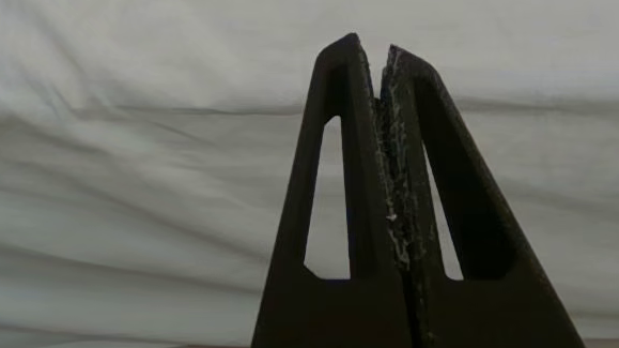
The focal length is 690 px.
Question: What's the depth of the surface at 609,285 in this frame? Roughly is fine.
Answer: About 444 mm.

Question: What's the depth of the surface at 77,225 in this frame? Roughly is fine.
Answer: About 424 mm.

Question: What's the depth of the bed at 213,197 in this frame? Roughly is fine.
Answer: About 400 mm.

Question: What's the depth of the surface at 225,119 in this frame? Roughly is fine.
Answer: About 370 mm.

